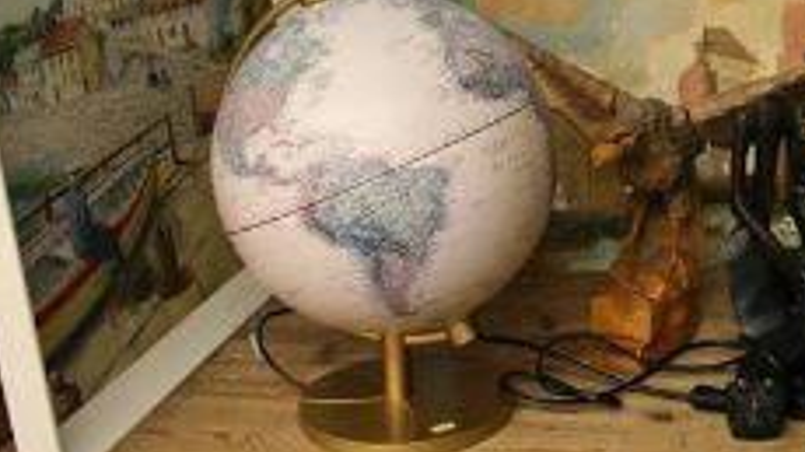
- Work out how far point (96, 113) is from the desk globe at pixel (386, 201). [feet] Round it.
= 1
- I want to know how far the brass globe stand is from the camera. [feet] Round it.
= 6
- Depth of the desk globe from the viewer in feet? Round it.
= 6
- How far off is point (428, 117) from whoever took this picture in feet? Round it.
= 6
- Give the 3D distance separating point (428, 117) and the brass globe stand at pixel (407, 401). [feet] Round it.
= 1
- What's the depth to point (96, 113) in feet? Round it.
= 6
